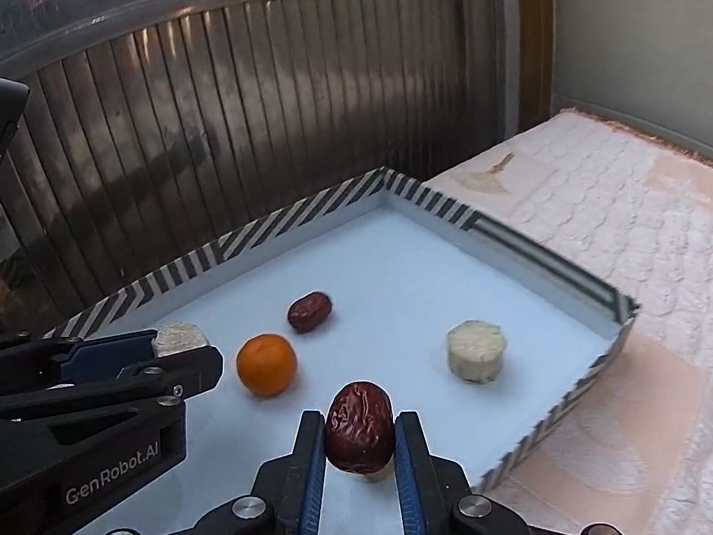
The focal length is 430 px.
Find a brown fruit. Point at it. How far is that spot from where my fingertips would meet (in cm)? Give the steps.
Where the fingertips would meet: pixel (353, 434), depth ~ 12.9 cm
Brown fruit: pixel (360, 412), depth ~ 11.8 cm
Ahead = object depth - fingertip depth = 11.8 - 12.9 = -1.1 cm
Right of the fingertips ~ 0.2 cm
Down from the fingertips ~ -1.0 cm
Straight-line distance = sqrt(ahead**2 + right**2 + down**2) = sqrt((-1.1)**2 + 0.2**2 + (-1.0)**2) = 1.5 cm
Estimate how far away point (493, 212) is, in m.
0.333
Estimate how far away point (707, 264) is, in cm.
26.0
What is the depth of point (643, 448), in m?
0.168
